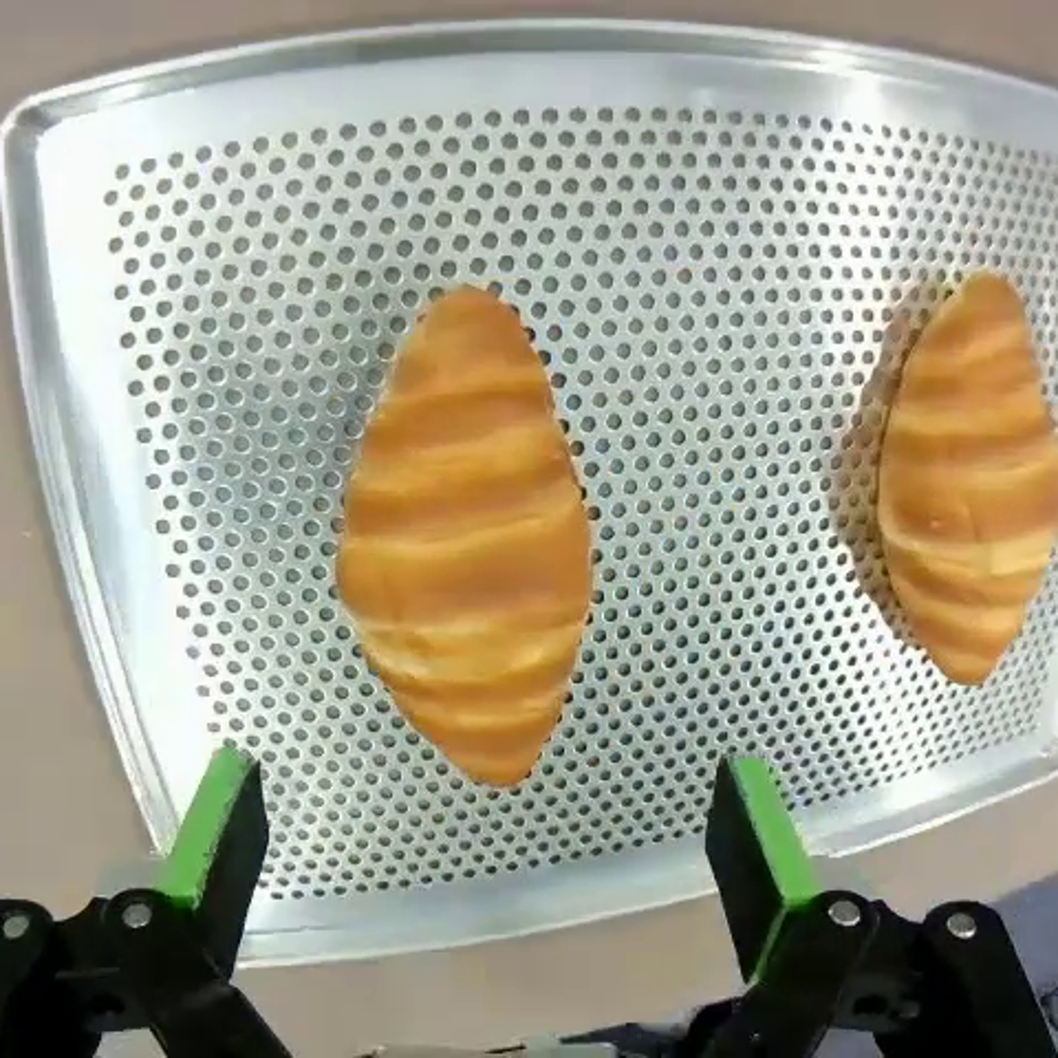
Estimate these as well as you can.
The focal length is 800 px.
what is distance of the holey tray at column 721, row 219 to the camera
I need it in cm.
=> around 22cm
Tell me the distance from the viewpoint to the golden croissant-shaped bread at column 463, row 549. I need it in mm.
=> around 197mm
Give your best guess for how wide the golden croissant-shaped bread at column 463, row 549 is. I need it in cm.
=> around 6cm
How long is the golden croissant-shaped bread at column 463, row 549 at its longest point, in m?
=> around 0.14m
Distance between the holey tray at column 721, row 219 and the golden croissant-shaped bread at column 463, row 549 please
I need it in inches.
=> around 5in
